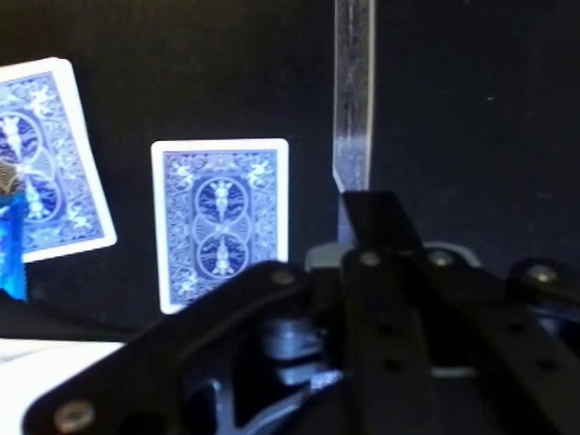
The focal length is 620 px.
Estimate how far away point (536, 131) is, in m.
0.299
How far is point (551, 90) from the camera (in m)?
0.294
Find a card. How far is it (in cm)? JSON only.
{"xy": [217, 176], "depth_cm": 30.4}
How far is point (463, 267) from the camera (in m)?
0.125
